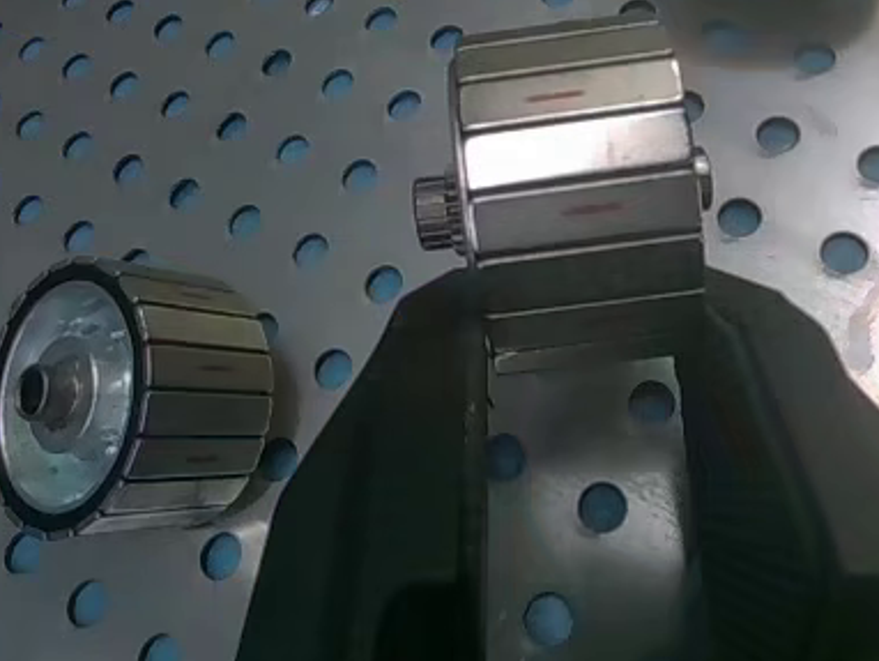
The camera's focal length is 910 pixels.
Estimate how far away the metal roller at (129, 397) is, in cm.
11.4
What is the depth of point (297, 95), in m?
0.163
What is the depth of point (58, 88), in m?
0.182
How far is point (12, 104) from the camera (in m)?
0.183
